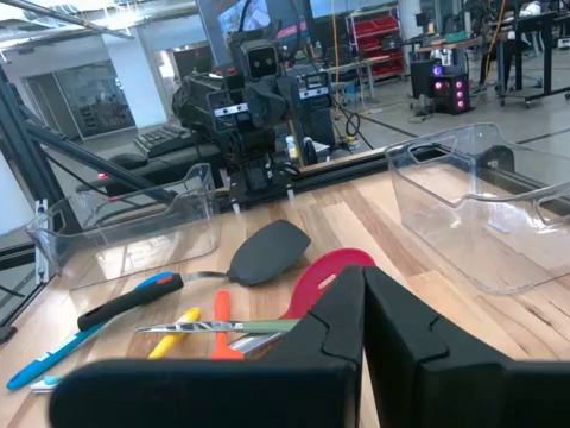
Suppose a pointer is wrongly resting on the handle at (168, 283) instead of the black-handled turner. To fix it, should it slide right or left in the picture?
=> Right.
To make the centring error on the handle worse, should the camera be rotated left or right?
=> Right.
